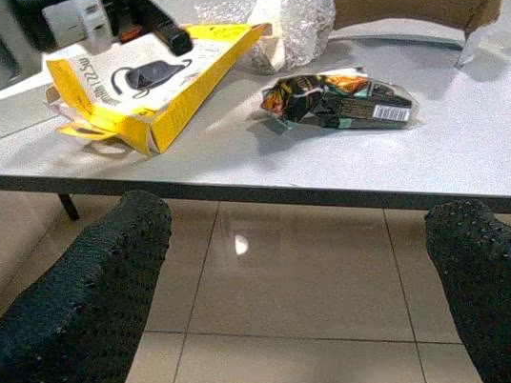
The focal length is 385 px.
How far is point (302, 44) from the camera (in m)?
0.37
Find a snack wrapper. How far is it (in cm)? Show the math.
Location: (342, 101)
Edge pixels: (262, 98), (412, 98)
Span in the image = 412 - 262 = 150 px
Physical span ≈ 11.5 cm
Depth = focal length · physical span / span in the image = 385 · 11.5 / 150 = 29.5 cm
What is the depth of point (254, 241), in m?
1.07
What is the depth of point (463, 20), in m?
0.40
